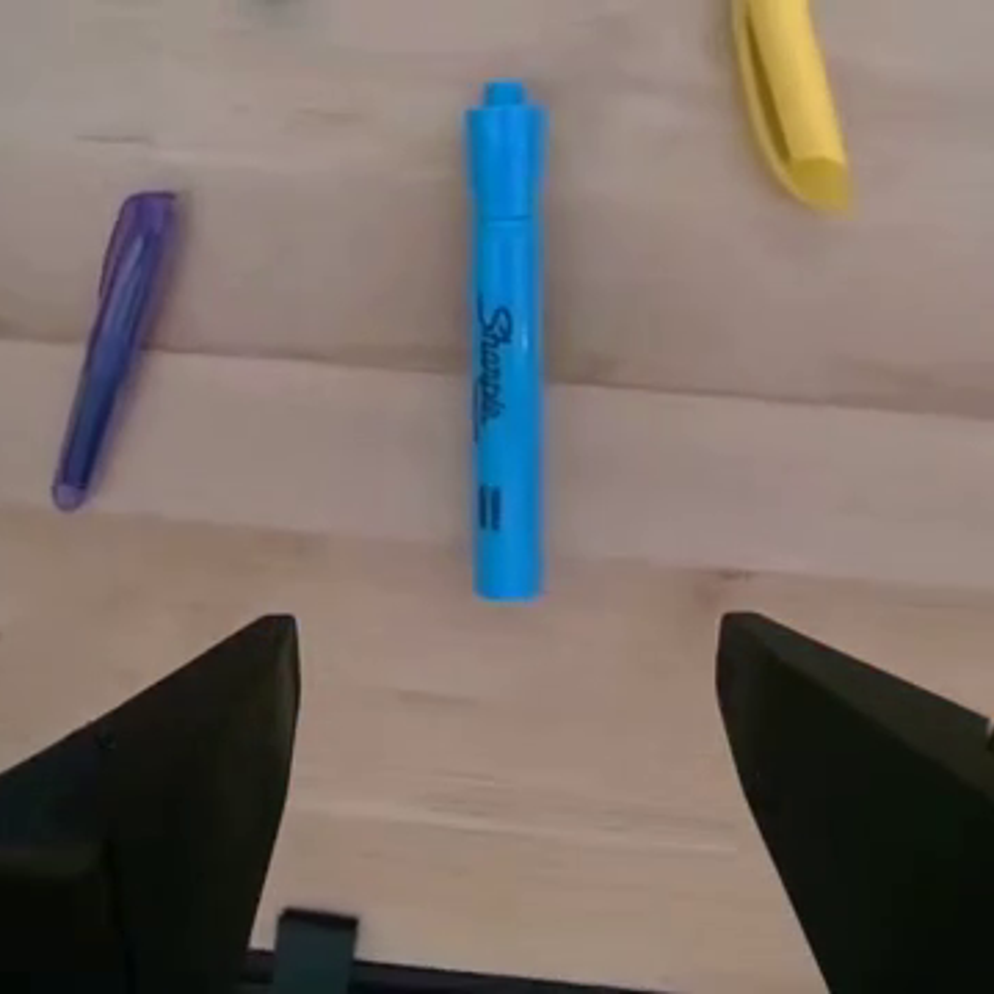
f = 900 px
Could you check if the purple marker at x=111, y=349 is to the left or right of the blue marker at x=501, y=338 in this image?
left

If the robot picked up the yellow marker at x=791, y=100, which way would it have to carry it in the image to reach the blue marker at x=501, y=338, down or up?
down

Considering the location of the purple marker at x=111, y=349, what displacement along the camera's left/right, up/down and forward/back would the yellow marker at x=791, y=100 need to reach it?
left 0.158 m, then down 0.049 m, then forward 0.031 m

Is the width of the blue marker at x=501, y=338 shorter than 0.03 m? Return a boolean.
true

